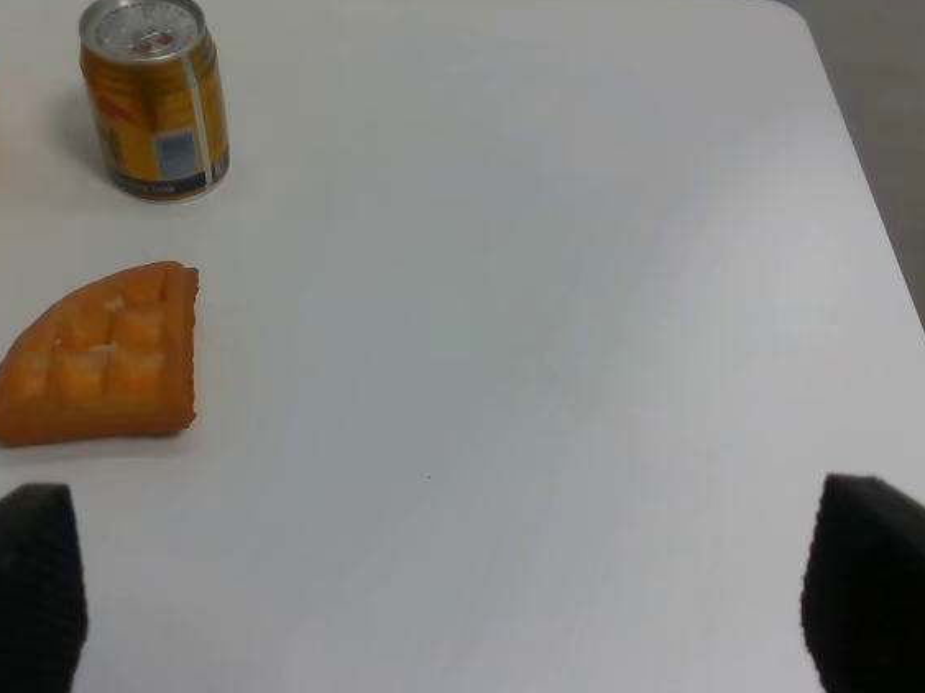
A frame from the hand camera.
Sideways move to line up with the waffle near (x=99, y=368), please. Answer in cm.
left 14.2
find the forward offset of the waffle near (x=99, y=368) from the fingertips along the tool axis
Answer in cm. Digits only.
28.0
